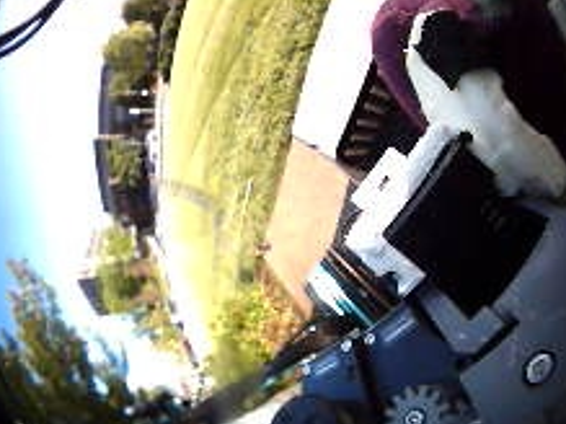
camera-to-point at (226, 355) distance: 5.4 ft
the point at (365, 120) z distance from camera: 1.3 ft
closer to viewer the point at (355, 290) vs the point at (233, 148): the point at (355, 290)
